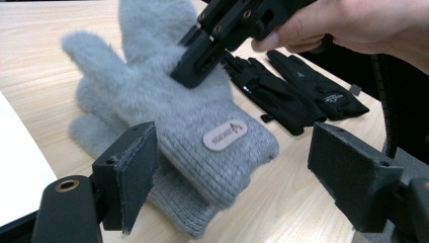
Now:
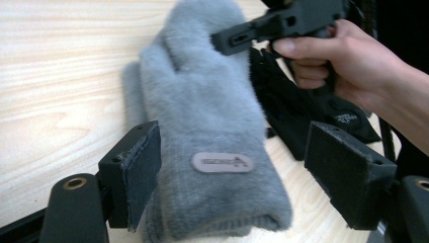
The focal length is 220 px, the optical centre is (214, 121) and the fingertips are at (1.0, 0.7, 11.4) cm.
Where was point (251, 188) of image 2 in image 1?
[256, 144]
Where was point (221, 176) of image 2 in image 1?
[233, 146]
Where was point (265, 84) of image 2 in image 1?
[257, 83]
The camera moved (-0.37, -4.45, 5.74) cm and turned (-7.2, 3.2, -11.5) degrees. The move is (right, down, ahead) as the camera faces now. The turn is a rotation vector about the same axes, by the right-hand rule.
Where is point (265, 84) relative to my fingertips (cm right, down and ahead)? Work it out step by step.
In image 1: (257, 83)
Lens distortion: small
Without the rotation = (257, 83) rotated by (7.2, -3.2, 11.5) degrees = (255, 63)
Disparity in y = 63 - 84 = -21 px
Pixels from centre = 63 - 121 = -58 px
Depth = (focal length × move down - pixels from centre × move ahead) / disparity = (220 × (-4.45) - (-58) × 5.74) / (-21) = (-979 - (-332.92)) / (-21) = -646.08 / (-21) = 30.8 cm
Right of the camera = (x - centre x) × depth / focal length = (265 - 214) × 30.8 / 220 = 7.1 cm
Down from the camera = (y - centre y) × depth / focal length = (84 - 121) × 30.8 / 220 = -5.2 cm
Offset = (right, down, depth) - fingertips = (7.1, -5.2, 30.8) - (1.0, 0.7, 11.4) = (6.1, -5.9, 19.4) cm
Would the fingertips close on that exact spot? no
